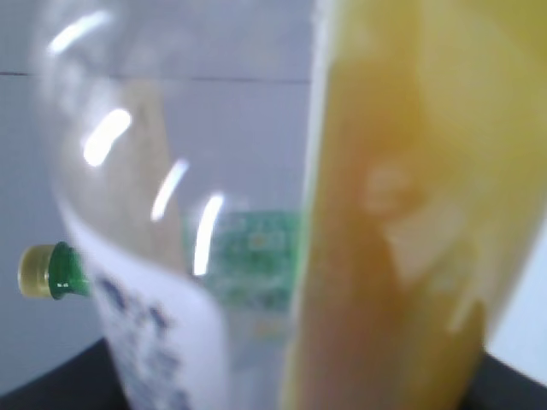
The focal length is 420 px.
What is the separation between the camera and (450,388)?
0.068 meters

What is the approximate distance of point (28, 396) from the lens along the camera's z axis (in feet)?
0.207

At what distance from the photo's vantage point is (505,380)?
0.227 ft

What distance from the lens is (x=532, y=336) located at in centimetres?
14.5

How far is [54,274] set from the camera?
0.225 meters

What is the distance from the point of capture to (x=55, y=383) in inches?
2.66

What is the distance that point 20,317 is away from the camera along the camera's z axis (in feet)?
0.932

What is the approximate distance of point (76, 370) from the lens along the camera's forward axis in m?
0.072
